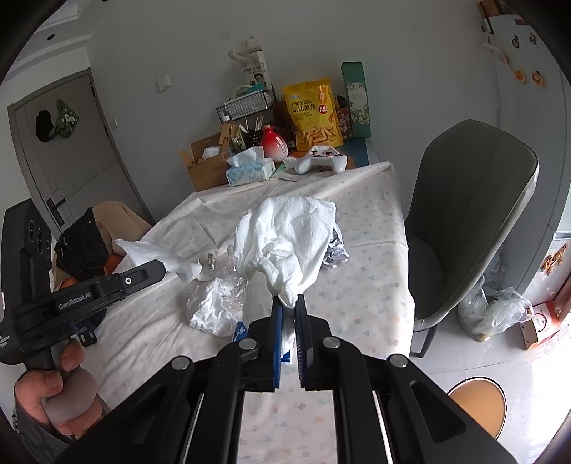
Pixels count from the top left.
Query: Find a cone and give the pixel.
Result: I can't see the cone here.
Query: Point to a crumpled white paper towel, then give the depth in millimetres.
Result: [289, 239], 139 mm
